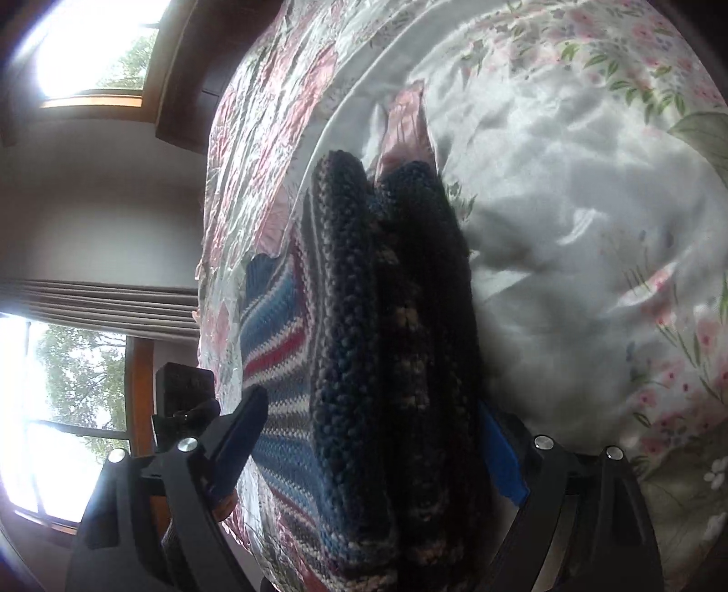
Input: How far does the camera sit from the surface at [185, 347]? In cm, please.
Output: 141.8 centimeters
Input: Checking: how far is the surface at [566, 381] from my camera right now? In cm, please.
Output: 6.9 centimeters
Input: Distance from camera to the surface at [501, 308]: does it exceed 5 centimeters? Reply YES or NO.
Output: YES
